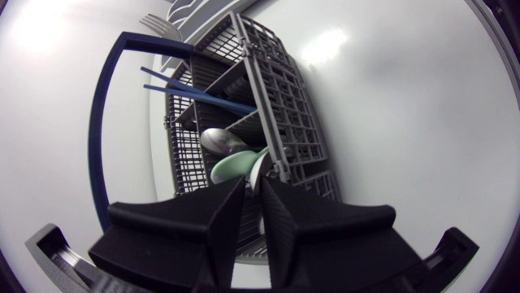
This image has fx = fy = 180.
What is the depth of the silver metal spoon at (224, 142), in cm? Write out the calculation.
Physical size ≈ 2.3 cm
Opposite edges: (216, 155), (231, 133)
Size in the image = √((231 − 216)² + (155 − 133)²) = 27 px
Distance = focal length × physical size / size in the image = 180 × 2.3 / 27 = 15.3 cm
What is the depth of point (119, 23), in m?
0.628
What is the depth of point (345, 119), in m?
0.190
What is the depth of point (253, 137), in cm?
17.7
